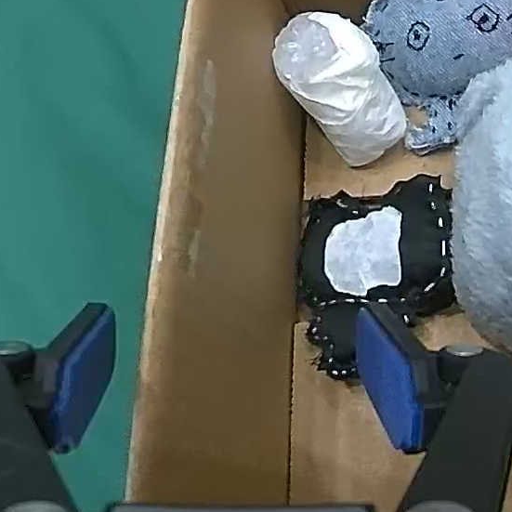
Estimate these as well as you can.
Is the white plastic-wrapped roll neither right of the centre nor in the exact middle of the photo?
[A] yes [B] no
[B]
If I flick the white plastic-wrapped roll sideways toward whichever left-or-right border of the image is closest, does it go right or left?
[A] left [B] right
[B]
